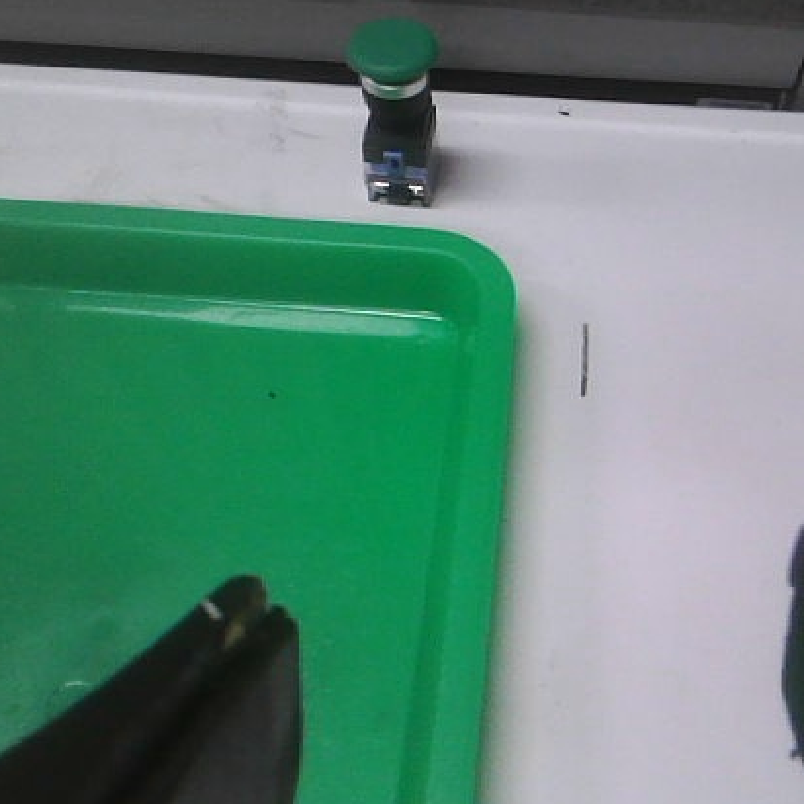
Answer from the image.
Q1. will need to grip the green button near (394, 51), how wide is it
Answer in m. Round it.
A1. about 0.04 meters

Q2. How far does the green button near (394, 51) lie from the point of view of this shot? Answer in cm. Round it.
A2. about 40 centimeters

